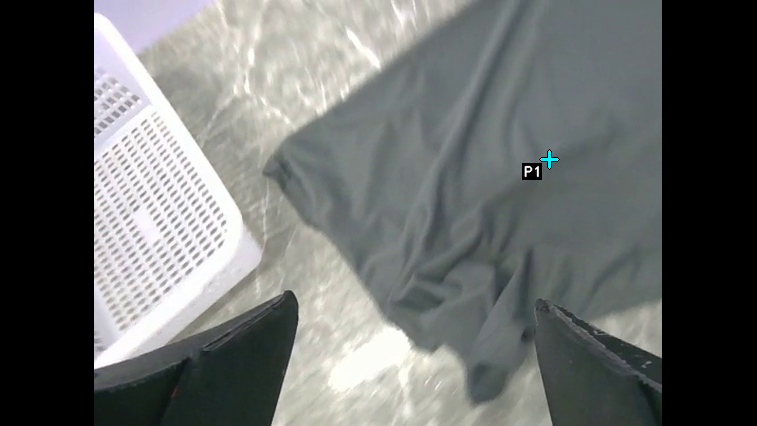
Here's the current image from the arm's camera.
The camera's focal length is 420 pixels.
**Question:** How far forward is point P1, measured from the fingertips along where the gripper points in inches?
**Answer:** About 10.1 inches.

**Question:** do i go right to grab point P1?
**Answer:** Yes.

